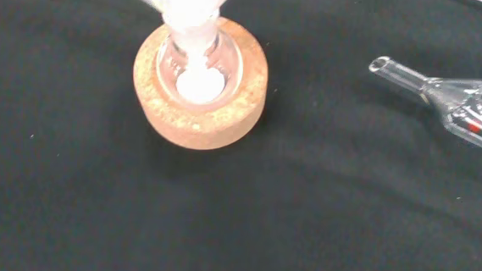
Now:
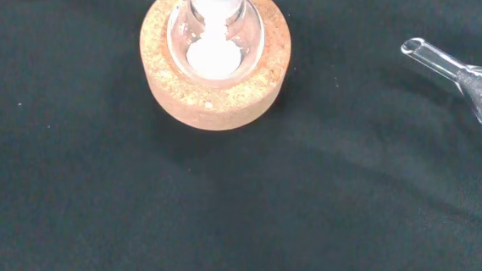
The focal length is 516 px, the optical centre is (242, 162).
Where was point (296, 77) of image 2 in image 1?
[276, 98]
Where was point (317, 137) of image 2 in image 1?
[298, 150]
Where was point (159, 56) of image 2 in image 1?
[151, 86]
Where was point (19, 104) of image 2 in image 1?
[31, 137]
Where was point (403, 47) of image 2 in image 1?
[371, 66]
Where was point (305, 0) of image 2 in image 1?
[282, 29]
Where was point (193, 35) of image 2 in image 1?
[178, 66]
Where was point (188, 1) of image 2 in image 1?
[173, 37]
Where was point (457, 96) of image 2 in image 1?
[424, 106]
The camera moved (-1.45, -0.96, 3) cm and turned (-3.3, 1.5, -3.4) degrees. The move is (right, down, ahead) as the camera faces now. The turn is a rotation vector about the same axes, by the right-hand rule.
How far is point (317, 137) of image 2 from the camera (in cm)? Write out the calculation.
Same point in image 1: (298, 150)
Lens distortion: small
With the camera's turn undone = (298, 150) rotated by (3.3, -1.5, 3.4) degrees = (286, 123)
Disparity in x = 286 - 317 = -31 px
Pixels from centre = 286 - 242 = 44 px
Depth = (focal length * move right - pixels from centre * move ahead) / disparity = (516 * (-1.45) - 44 * 3) / (-31) = (-748.2 - 132) / (-31) = -880.2 / (-31) = 28.4 cm
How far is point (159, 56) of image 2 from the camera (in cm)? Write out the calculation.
Same point in image 1: (151, 86)
Lens distortion: small
With the camera's turn undone = (151, 86) rotated by (3.3, -1.5, 3.4) degrees = (142, 49)
Disparity in x = 142 - 159 = -17 px
Pixels from centre = 142 - 242 = -100 px
Depth = (focal length * move right - pixels from centre * move ahead) / disparity = (516 * (-1.45) - (-100) * 3) / (-17) = (-748.2 - (-300)) / (-17) = -448.2 / (-17) = 26.4 cm
